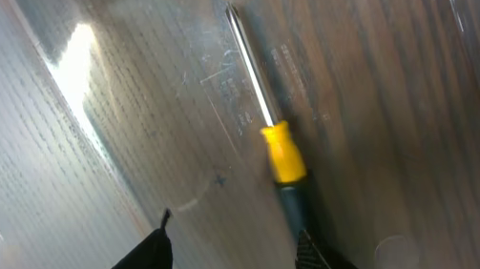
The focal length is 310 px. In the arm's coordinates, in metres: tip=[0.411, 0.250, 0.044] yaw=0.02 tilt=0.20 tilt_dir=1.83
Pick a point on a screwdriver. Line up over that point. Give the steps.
Screwdriver: at (287, 165)
Where the gripper would land: (238, 187)
Offset right in the image ≈ 0.022 m
Offset up in the image ≈ 0.014 m
Image right, in the arm's axes = (cos(yaw), sin(yaw)) = (cos(0.02), sin(0.02)) = (1.000, 0.020)
Image up, in the arm's axes = (-sin(yaw), cos(yaw)) = (-0.020, 1.000)
Move = offset right × image right + offset up × image up = 0.022 × (1.000, 0.020) + 0.014 × (-0.020, 1.000) = (0.022, 0.014) m
New position = tip + move = (0.411, 0.250) + (0.022, 0.014) = (0.433, 0.264) m
Distance to move = √(0.022² + 0.014²) = 0.026 m
Lined up before moving (within 0.02 m)? 0.026 ≥ 0.02, so no
